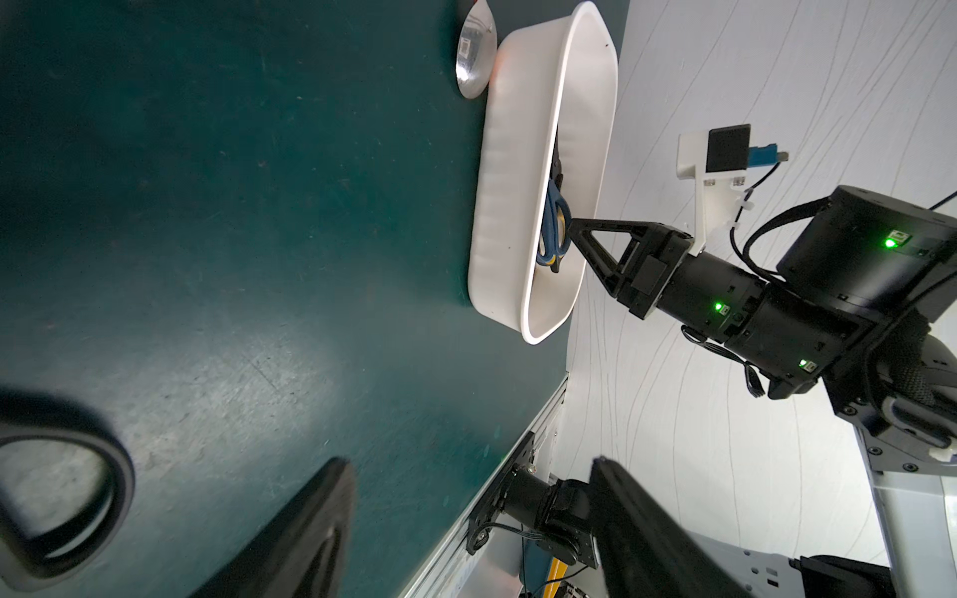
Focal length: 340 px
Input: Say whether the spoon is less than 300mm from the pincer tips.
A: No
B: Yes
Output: B
